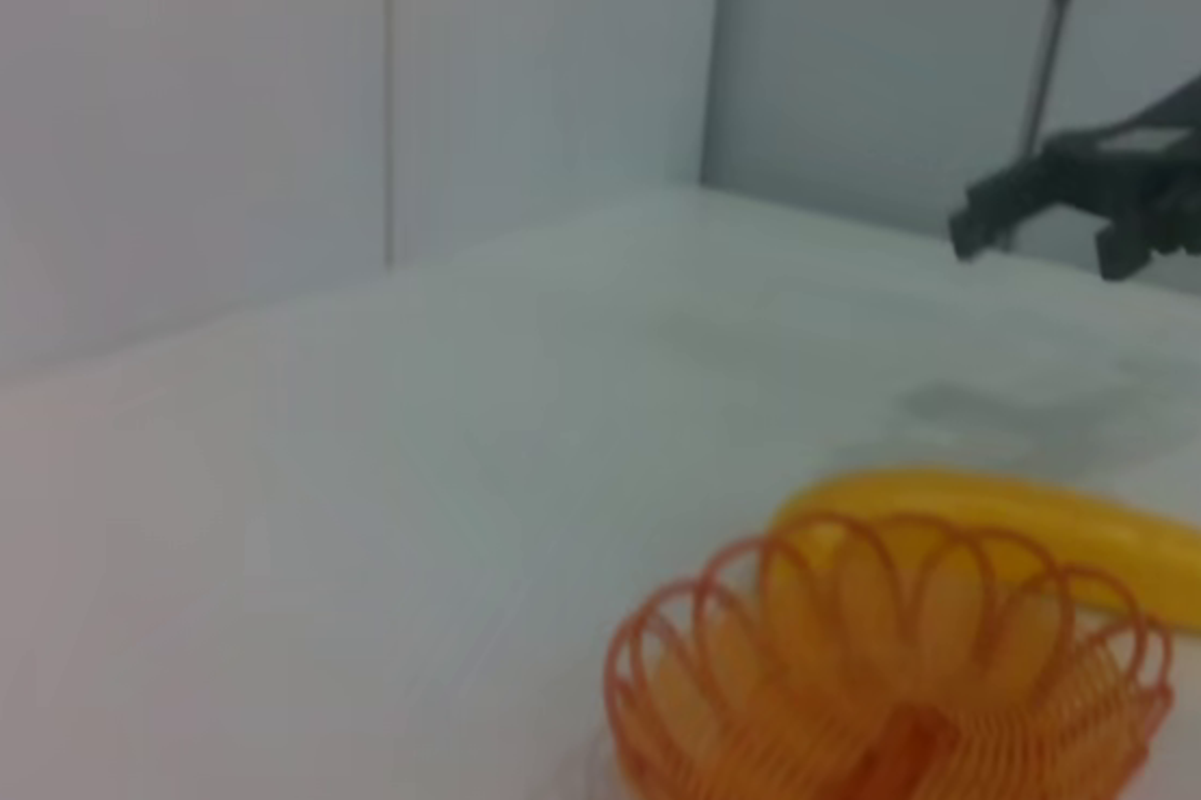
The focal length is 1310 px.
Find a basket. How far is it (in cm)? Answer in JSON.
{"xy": [883, 729], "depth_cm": 35.7}
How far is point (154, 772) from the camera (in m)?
0.338
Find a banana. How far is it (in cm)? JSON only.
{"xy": [1191, 580], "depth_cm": 44.0}
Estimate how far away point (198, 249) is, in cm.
61.0
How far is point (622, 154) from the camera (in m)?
0.930
